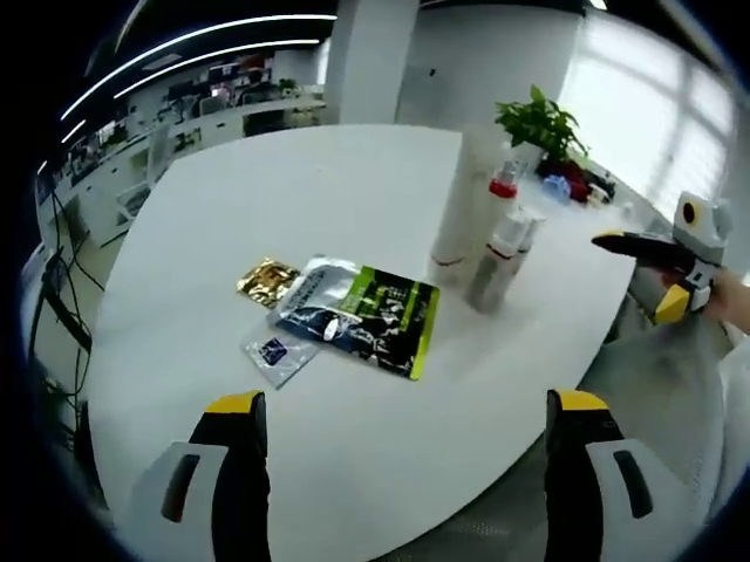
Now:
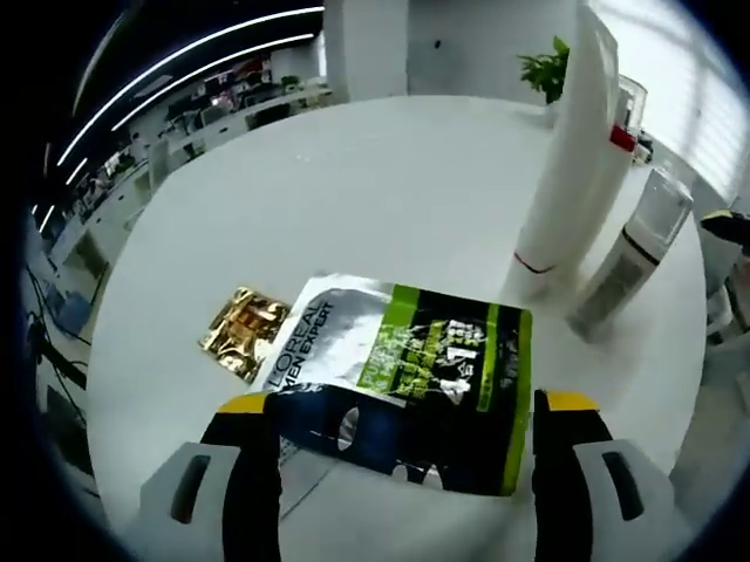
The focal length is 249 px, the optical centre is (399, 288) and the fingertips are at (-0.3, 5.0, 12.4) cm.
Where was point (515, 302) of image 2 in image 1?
[431, 282]
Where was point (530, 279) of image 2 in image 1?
[440, 269]
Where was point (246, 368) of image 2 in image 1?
[270, 301]
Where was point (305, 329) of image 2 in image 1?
[309, 283]
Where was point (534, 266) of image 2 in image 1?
[439, 260]
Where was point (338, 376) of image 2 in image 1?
[327, 304]
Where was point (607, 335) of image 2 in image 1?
[494, 309]
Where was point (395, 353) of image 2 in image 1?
[359, 298]
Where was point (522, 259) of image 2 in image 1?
[433, 256]
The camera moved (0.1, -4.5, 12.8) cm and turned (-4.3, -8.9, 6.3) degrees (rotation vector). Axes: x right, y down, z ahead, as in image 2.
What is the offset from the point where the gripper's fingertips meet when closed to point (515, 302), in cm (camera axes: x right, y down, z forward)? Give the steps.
Match in image 1: (431, 282)
Lens distortion: too large to triangulate
Estimated depth ≈ 15.9 cm
Right of the camera ≈ 8.0 cm
Down from the camera ≈ 1.0 cm
Offset = (right, down, depth) - fingertips = (8.0, 1.0, 15.9) - (-0.3, 5.0, 12.4) = (8.3, -4.0, 3.5) cm
If I closed now, would that point be between the fingertips? no
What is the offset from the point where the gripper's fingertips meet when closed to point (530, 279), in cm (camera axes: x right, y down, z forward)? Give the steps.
Match in image 1: (440, 269)
Lens distortion: too large to triangulate
Estimated depth ≈ 14.3 cm
Right of the camera ≈ 8.4 cm
Down from the camera ≈ -0.6 cm
Offset = (right, down, depth) - fingertips = (8.4, -0.6, 14.3) - (-0.3, 5.0, 12.4) = (8.7, -5.6, 1.9) cm
If I closed now, would that point be between the fingertips? no
